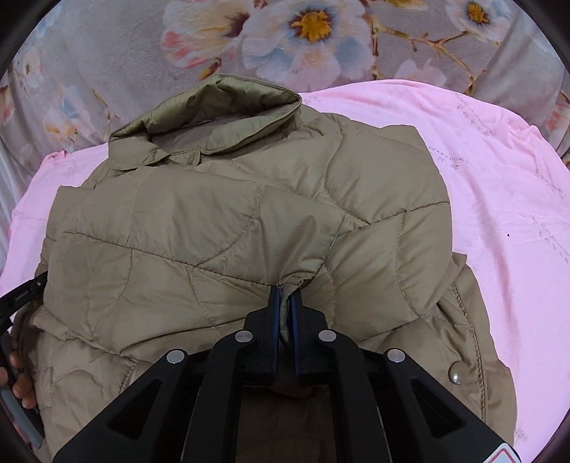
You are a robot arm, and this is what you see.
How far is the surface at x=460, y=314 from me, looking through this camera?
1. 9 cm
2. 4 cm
1
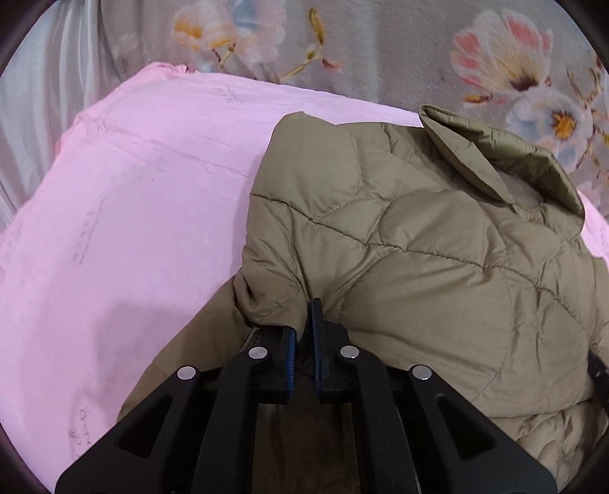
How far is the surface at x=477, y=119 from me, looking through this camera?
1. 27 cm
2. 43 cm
1
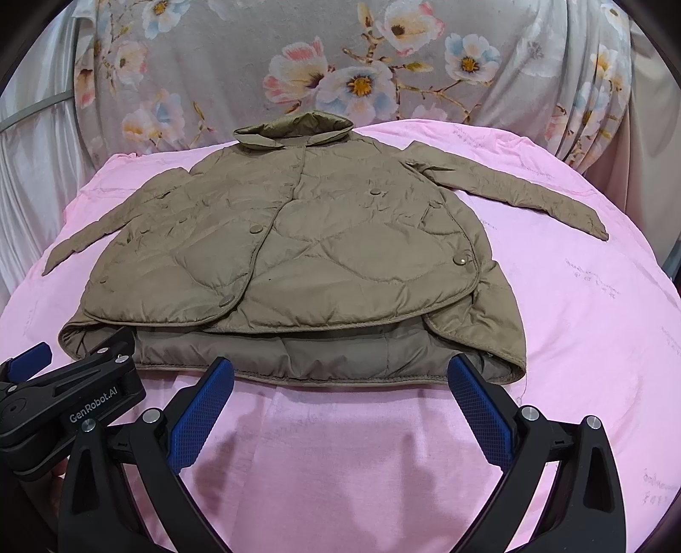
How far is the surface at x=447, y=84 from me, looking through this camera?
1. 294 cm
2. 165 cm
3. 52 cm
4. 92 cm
3
